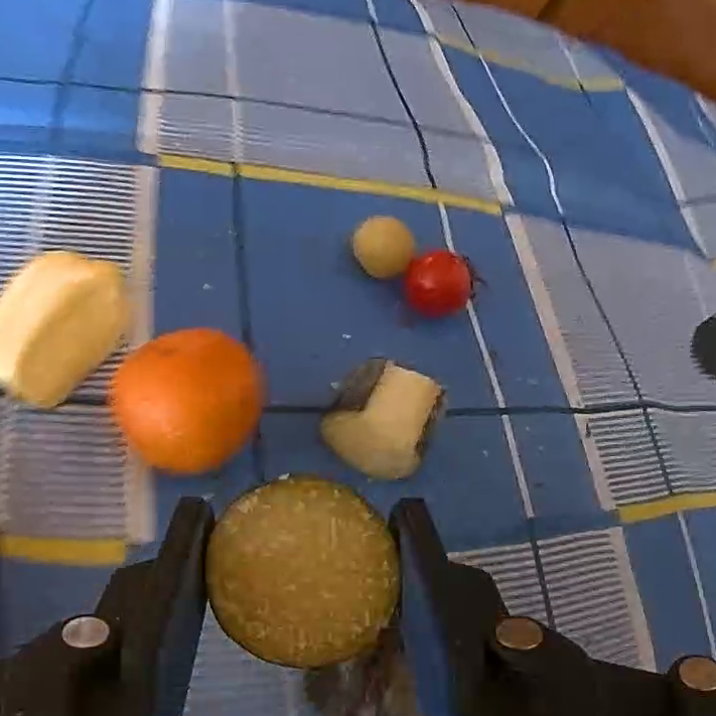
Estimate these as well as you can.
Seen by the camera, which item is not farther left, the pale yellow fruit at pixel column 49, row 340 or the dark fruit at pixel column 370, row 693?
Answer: the dark fruit
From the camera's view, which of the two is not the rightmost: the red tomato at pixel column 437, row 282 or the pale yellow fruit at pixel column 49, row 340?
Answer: the pale yellow fruit
